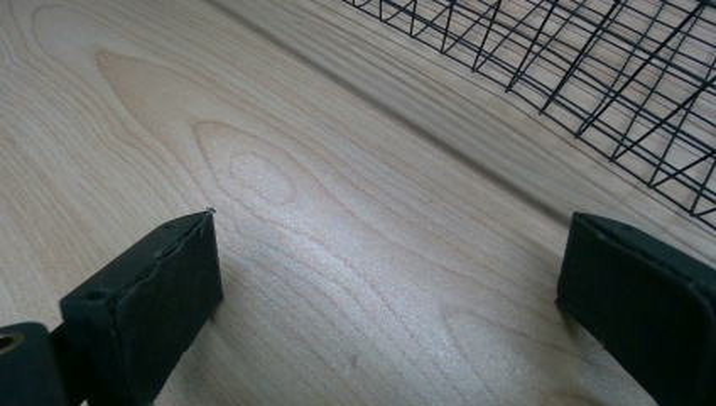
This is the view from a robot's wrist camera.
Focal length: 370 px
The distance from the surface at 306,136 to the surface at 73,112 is 8 cm.
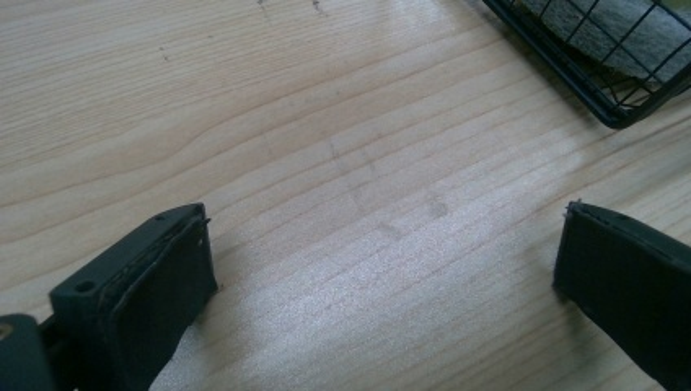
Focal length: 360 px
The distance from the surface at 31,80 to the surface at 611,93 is 21 cm.
